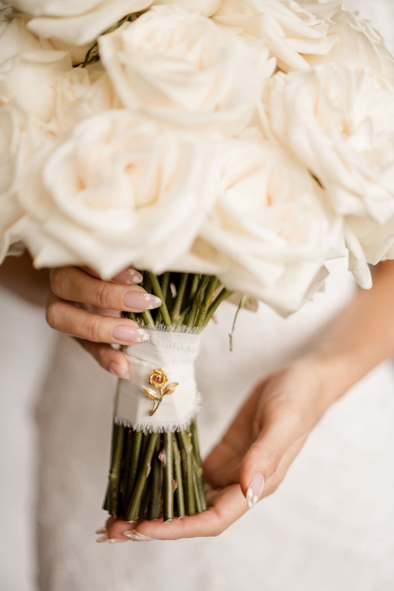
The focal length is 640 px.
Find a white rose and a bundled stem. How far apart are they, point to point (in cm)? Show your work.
White rose: pixel (118, 195), depth ~ 23.5 cm
Bundled stem: pixel (166, 452), depth ~ 33.0 cm
Difference across the image ~ 11.9 cm
Depth difference = 33.0 - 23.5 = 9.5 cm
Straight-line distance = sqrt(difference across the image**2 + depth difference**2) = sqrt(11.9**2 + 9.5**2) = 15.2 cm
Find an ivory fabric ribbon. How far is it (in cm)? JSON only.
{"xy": [175, 369], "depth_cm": 32.7}
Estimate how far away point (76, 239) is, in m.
0.230
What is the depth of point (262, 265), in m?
0.242
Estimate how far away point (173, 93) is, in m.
0.237
